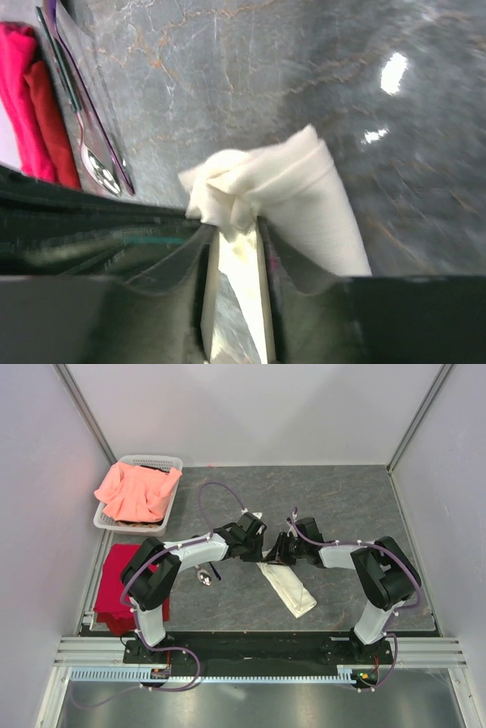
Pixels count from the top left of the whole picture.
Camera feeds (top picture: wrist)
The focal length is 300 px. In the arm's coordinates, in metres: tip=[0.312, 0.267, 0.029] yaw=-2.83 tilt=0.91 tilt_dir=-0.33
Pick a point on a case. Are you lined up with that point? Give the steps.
Case: at (319, 213)
Going straight down, the gripper lands at: (237, 223)
Gap right in the picture ≈ 0.040 m
Gap up in the picture ≈ 0.016 m
Picture right, in the arm's axes = (cos(yaw), sin(yaw)) = (cos(-2.83), sin(-2.83)) = (-0.952, -0.307)
Picture up, in the arm's axes = (-sin(yaw), cos(yaw)) = (0.307, -0.952)
Move = gap right × picture right + gap up × picture up = 0.040 × (-0.952, -0.307) + 0.016 × (0.307, -0.952) = (-0.033, -0.028) m
New position = tip + move = (0.312, 0.267) + (-0.033, -0.028) = (0.279, 0.239) m
Distance to move = √((-0.033)² + (-0.028)²) = 0.043 m
Lined up (within 0.02 m)? 0.043 ≥ 0.02, so no
